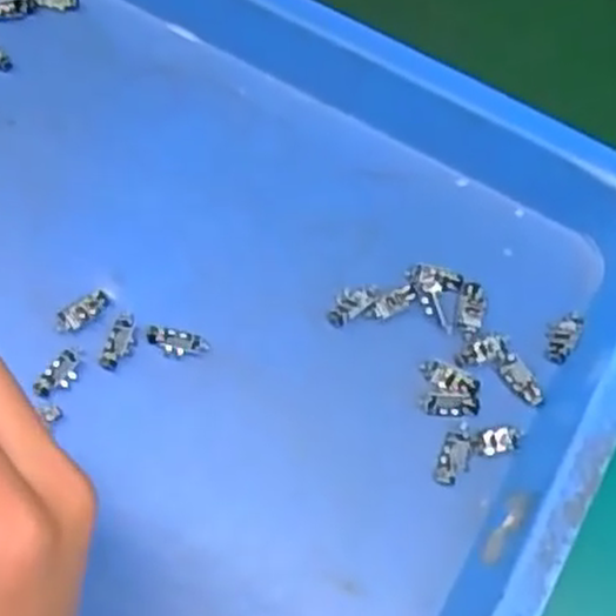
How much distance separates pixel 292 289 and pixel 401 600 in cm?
14.3

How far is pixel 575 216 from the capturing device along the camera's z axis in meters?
0.450

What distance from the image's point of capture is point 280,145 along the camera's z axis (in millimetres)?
457

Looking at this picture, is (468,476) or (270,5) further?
(270,5)

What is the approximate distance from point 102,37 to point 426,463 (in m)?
0.270

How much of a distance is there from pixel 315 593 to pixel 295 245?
15.7cm

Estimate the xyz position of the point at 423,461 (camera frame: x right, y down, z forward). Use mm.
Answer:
(50, 67, 408)

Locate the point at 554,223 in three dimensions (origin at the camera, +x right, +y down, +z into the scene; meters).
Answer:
(0.117, -0.041, 0.455)

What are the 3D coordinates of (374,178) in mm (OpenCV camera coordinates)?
(32, -64, 458)

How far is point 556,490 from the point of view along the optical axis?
1.237 ft

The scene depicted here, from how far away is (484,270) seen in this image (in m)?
0.447

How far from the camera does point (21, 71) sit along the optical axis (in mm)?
457

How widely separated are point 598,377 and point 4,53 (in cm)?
32.5

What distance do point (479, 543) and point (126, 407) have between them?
160 millimetres

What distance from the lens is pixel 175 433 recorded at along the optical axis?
1.304ft

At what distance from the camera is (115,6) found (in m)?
0.476

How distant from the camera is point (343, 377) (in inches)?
16.33

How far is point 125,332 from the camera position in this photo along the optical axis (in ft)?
1.325

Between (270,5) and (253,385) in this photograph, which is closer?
(253,385)

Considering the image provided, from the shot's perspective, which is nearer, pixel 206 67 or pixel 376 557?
pixel 376 557

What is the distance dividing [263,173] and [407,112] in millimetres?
76
